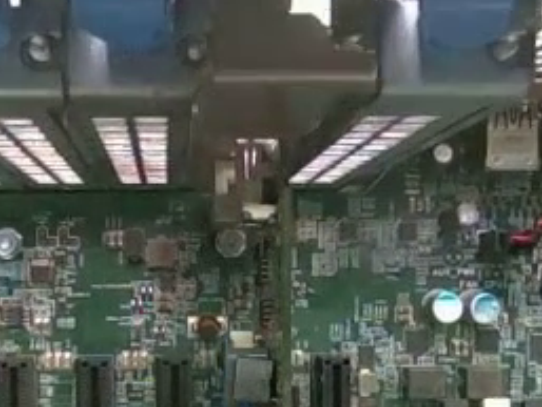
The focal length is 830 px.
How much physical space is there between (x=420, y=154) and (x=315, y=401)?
0.231 feet

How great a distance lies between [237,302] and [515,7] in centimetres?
12.5

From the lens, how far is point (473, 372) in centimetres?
21.8

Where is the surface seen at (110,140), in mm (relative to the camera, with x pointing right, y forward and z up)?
(-28, 145, 11)

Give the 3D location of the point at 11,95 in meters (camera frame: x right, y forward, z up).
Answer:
(-0.035, 0.111, 0.014)

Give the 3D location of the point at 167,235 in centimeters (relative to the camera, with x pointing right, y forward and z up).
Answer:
(-2.7, 21.8, -0.8)

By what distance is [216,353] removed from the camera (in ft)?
0.709

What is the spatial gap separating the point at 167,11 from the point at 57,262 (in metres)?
0.124

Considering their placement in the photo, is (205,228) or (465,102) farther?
(205,228)

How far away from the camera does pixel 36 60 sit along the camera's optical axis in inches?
4.31

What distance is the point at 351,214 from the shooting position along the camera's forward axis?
224mm

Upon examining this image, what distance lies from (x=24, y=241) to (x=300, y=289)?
2.90 inches

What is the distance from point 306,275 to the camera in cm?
22.1

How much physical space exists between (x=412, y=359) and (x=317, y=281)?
33 millimetres

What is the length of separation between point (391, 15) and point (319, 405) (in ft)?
0.414

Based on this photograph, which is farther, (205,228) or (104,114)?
(205,228)

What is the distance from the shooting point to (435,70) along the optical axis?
0.379 feet

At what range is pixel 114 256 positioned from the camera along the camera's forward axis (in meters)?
0.216

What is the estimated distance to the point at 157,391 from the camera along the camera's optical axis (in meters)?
0.207

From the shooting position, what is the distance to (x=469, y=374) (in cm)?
21.8
